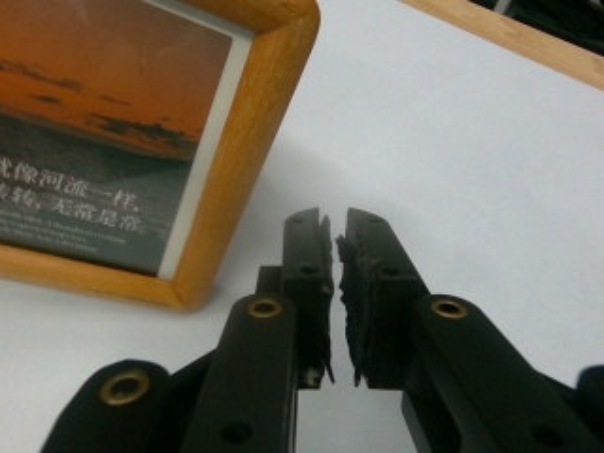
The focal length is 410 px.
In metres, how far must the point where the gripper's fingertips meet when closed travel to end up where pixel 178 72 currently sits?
0.065

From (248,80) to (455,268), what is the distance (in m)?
0.128

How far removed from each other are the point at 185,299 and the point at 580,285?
17.6cm

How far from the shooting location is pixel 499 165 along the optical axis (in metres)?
0.231

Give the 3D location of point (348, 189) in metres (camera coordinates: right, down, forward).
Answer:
(0.023, -0.019, 0.210)

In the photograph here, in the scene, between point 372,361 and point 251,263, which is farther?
point 251,263

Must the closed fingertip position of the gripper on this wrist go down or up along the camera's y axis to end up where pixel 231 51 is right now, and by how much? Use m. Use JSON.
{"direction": "up", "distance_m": 0.056}

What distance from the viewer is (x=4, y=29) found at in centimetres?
10.4

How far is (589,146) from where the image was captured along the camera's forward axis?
0.812 feet

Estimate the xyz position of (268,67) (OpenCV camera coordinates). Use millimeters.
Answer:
(-9, -45, 114)

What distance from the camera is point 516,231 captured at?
8.10 inches

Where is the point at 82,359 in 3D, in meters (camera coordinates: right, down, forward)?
(-0.083, 0.050, 0.151)

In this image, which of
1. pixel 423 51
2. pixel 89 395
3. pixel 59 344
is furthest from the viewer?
pixel 423 51

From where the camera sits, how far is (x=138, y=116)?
0.394ft

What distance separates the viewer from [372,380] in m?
0.079

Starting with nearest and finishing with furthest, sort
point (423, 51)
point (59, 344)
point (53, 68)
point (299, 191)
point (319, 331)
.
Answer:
point (319, 331), point (53, 68), point (59, 344), point (299, 191), point (423, 51)

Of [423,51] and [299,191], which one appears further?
[423,51]

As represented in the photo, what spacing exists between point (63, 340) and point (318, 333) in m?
0.124

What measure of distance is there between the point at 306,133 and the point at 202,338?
4.96 inches

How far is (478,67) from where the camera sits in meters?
0.283

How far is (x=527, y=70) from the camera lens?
0.285 m

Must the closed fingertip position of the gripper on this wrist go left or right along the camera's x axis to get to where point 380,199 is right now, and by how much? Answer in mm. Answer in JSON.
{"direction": "right", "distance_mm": 33}

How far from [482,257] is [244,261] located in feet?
0.364

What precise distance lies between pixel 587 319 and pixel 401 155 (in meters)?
0.116

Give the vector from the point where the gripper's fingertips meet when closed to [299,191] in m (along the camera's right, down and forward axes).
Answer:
(-0.008, -0.024, 0.094)

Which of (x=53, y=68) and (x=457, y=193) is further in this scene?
(x=457, y=193)

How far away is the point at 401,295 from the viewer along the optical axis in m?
0.076
